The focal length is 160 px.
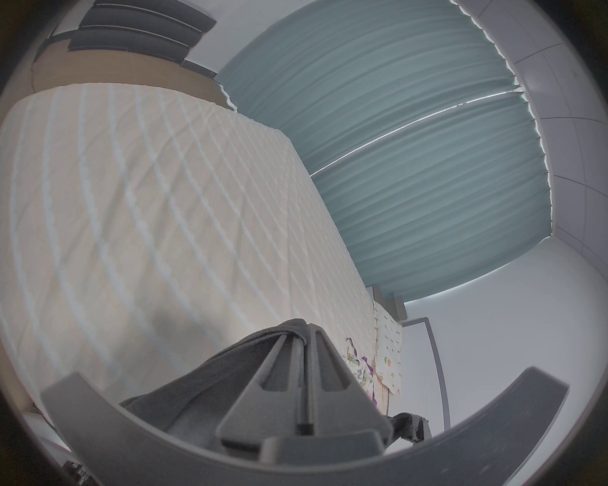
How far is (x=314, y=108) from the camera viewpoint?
3.895ft

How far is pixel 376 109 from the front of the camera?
1.040m

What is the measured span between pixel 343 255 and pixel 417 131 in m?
1.194

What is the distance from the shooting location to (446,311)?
1.214 m

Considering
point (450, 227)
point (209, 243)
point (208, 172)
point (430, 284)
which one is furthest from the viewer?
point (430, 284)

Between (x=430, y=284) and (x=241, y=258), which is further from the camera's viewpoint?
(x=430, y=284)

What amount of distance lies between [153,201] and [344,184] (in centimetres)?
139.7

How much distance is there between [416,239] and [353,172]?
861mm

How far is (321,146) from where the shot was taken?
1.314 m

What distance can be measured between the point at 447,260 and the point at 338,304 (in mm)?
1424

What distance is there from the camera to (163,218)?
243 millimetres

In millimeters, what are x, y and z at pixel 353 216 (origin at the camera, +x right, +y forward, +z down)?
(465, 1485, -245)

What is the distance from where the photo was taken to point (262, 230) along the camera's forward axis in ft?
1.577

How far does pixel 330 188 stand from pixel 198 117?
1.216 m

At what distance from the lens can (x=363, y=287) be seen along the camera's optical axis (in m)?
1.260

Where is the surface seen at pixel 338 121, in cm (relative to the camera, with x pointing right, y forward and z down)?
(30.2, 118.1, -102.0)

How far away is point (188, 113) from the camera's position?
1.149 feet

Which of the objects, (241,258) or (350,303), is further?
(350,303)

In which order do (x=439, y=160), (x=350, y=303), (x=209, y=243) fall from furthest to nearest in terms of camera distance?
(x=439, y=160) > (x=350, y=303) > (x=209, y=243)

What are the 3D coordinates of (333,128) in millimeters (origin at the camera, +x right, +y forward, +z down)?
(256, 1218, -976)

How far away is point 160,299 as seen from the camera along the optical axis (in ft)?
0.652

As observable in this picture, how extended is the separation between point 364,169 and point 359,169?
0.133 feet
